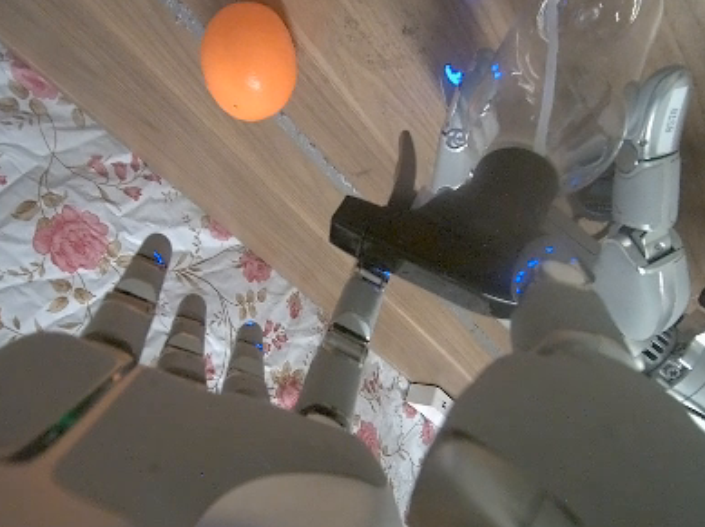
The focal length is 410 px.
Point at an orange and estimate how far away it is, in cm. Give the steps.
Location: (249, 60)
Endpoints: (202, 61), (294, 61)
Size in pixels = 294 - 202 = 92 px
True size ≈ 6.7 cm
Distance from the camera = focal length * true size / size in pixels = 410 * 6.7 / 92 = 29.9 cm
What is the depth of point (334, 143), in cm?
39.9
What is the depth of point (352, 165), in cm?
41.5
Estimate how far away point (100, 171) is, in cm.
53.3
